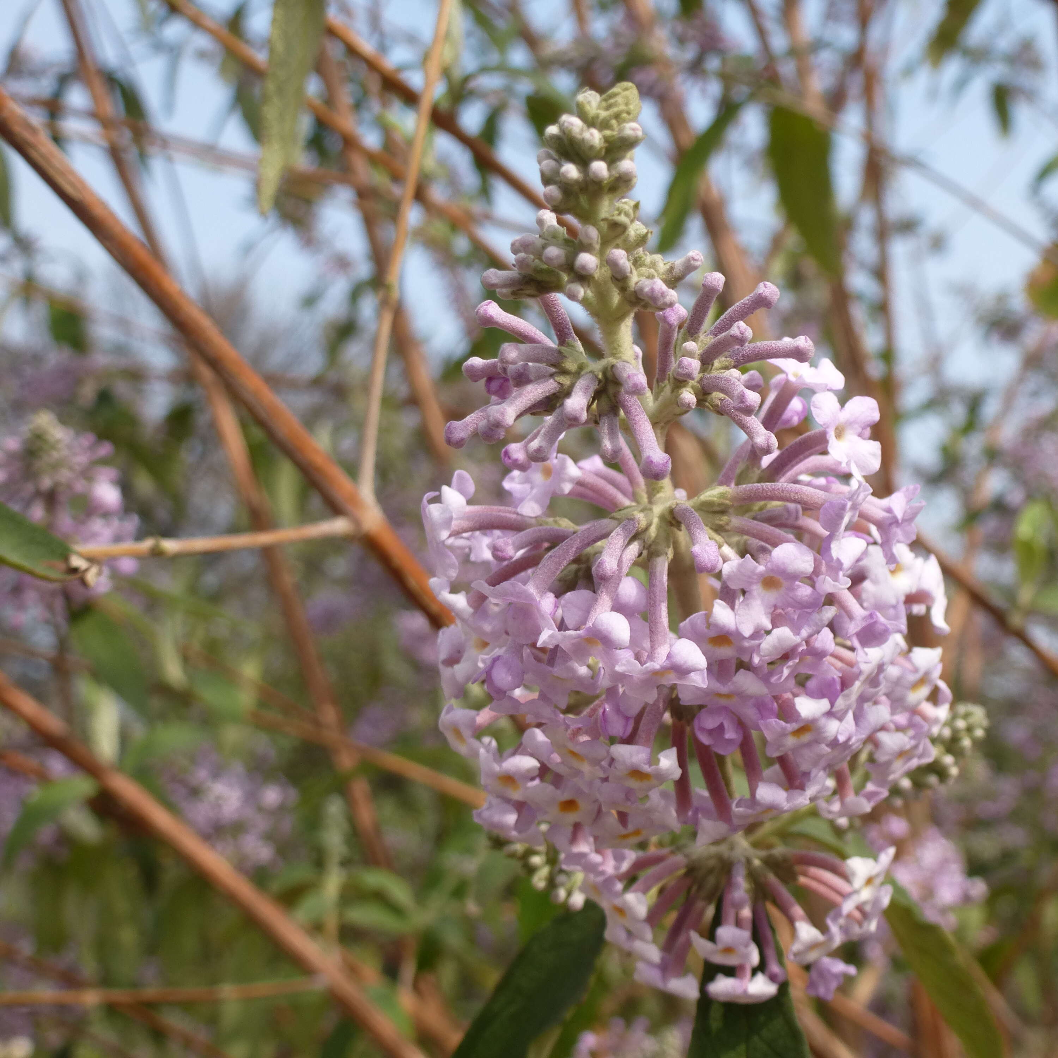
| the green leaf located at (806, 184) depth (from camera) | 11.0 inches |
